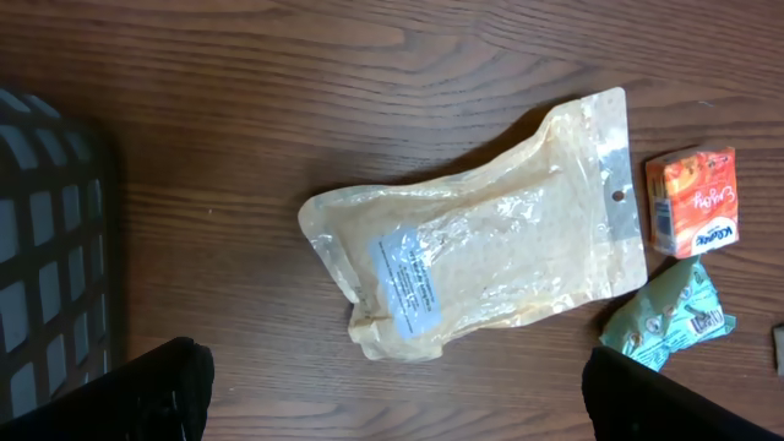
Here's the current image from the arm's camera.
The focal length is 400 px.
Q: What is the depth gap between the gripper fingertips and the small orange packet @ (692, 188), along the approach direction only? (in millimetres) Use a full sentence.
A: Projected onto the approach axis, the distance from the fingertips to the small orange packet @ (692, 188) comes to 193 millimetres.
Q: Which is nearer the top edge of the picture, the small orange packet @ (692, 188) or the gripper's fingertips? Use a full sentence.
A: The small orange packet @ (692, 188) is closer to the top edge than the gripper's fingertips.
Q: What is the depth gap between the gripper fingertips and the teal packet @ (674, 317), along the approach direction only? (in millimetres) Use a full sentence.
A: Projected onto the approach axis, the distance from the fingertips to the teal packet @ (674, 317) comes to 166 millimetres.
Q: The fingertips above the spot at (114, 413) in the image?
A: Yes.
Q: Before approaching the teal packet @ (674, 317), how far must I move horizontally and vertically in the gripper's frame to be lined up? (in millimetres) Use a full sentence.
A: The in-plane displacement from the gripper axis to the teal packet @ (674, 317) amounts to 214 millimetres right and 125 millimetres down.
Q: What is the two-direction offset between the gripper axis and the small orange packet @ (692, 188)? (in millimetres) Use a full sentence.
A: The sideways and vertical offset from the gripper's axis to the small orange packet @ (692, 188) is 214 millimetres right and 30 millimetres down.
